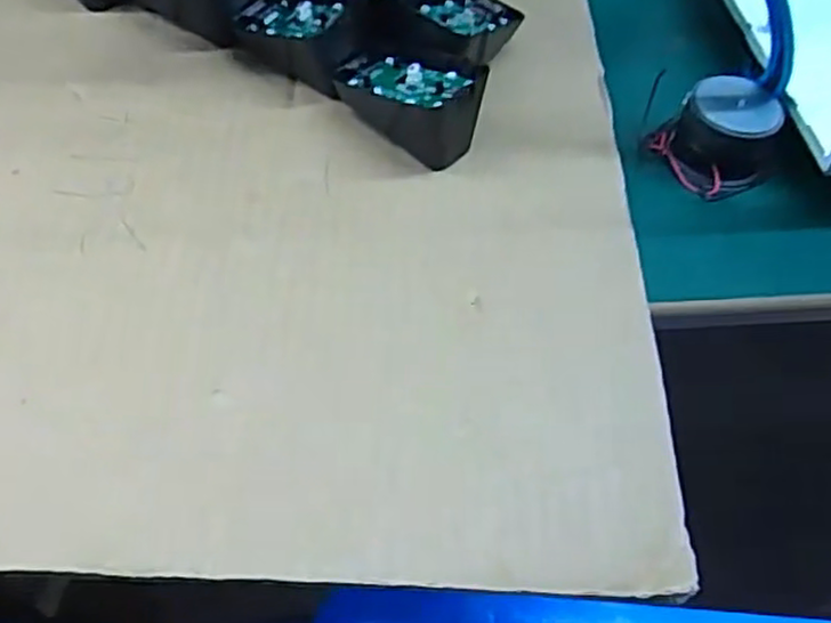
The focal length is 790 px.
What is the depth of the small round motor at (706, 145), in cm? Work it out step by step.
Opposite edges: (769, 92), (682, 186)
Actual size ~ 6.2 cm
Apparent size = sqrt((769 - 682)**2 + (186 - 92)**2) = 128 px
Distance = focal length * actual size / apparent size = 790 * 6.2 / 128 = 38.3 cm
